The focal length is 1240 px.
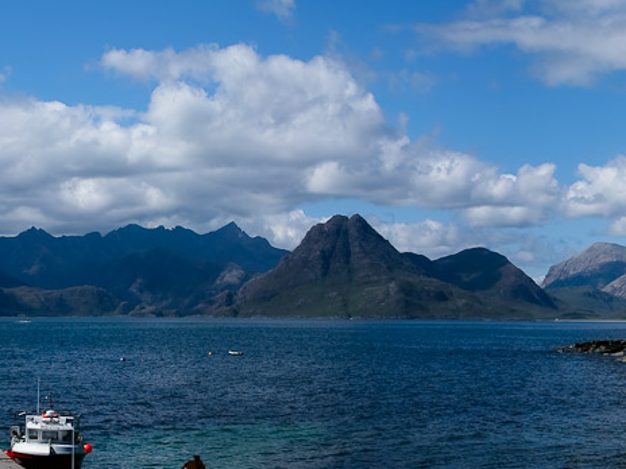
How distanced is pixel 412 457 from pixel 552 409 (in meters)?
23.5

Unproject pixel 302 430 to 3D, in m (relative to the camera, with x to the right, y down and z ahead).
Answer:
(-0.60, 8.96, 56.78)

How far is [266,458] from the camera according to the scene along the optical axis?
45843 millimetres

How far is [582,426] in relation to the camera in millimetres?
57403

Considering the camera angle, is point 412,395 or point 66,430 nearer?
point 66,430

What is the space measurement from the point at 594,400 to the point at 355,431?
21.6 meters

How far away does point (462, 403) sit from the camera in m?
73.6

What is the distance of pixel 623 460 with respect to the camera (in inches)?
1734

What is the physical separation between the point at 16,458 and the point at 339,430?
2154 centimetres

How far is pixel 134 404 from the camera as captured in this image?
2792 inches

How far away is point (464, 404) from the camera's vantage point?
72.6 metres

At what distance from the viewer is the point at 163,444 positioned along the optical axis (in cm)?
4998

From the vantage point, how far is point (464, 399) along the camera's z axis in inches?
3031

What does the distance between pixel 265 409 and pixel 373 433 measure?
1438cm

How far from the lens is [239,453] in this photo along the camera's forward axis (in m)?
47.1

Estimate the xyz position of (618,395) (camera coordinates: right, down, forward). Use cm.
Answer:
(1762, 955, 7618)

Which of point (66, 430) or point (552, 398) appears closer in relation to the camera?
point (66, 430)

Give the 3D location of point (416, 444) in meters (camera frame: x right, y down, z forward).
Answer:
(4.00, 8.52, 51.14)

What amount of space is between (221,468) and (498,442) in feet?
44.5

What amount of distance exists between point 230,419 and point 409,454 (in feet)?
52.3
